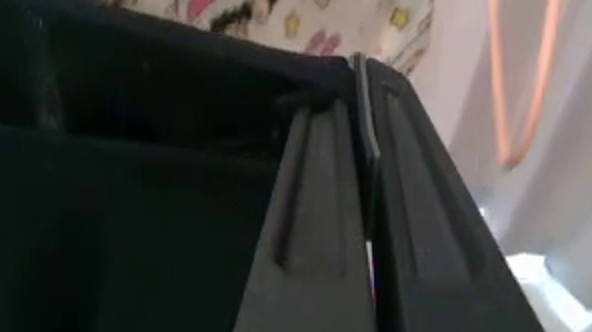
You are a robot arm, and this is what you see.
Prompt: what depth is the spot at pixel (481, 79) at
(Unit: m) Answer in JSON.
Response: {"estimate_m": 1.25}

Prompt: what depth is the spot at pixel (549, 221) at
(Unit: m) Answer in JSON.
Response: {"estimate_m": 1.30}

Prompt: what depth is the spot at pixel (575, 225) at
(Unit: m) Answer in JSON.
Response: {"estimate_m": 1.27}

Prompt: what depth is the spot at pixel (529, 7) at
(Unit: m) Answer in JSON.
Response: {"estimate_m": 1.11}

Prompt: what depth is the spot at pixel (467, 15) at
(Unit: m) Answer in JSON.
Response: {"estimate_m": 1.19}

Prompt: what depth is the spot at pixel (497, 33) at
(Unit: m) Answer in JSON.
Response: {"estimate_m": 1.16}

